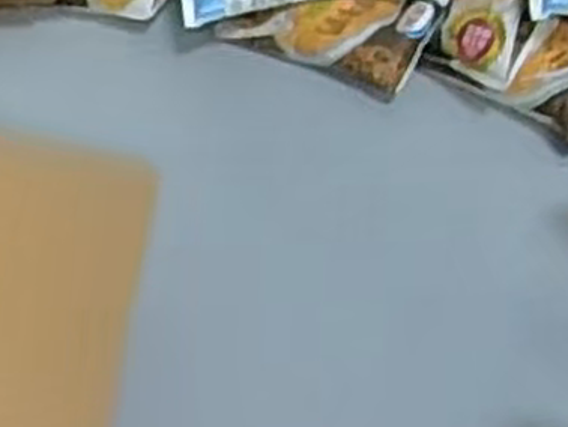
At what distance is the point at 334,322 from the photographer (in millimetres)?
546

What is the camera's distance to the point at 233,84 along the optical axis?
65.7 cm

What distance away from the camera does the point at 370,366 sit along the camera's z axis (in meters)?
0.515

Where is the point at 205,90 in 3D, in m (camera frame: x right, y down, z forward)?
(-0.044, -0.069, 0.658)

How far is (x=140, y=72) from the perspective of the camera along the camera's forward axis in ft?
2.195

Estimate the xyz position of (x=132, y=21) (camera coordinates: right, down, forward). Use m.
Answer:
(-0.087, -0.112, 0.688)

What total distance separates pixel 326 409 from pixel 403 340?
5.4 centimetres

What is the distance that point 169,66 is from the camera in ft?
2.191

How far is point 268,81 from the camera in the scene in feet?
2.142

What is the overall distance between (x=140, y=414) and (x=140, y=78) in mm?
231

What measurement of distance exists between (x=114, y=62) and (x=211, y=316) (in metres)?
0.191

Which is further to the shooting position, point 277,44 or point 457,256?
point 277,44

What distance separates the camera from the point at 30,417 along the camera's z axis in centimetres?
41.7

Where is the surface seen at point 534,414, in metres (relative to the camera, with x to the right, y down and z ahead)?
(0.101, 0.082, 0.464)

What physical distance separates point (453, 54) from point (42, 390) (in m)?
0.292

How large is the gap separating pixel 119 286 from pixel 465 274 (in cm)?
17.2

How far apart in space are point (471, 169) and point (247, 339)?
0.150 meters

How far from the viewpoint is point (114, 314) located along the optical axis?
0.463 m

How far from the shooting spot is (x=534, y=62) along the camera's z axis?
1.940ft
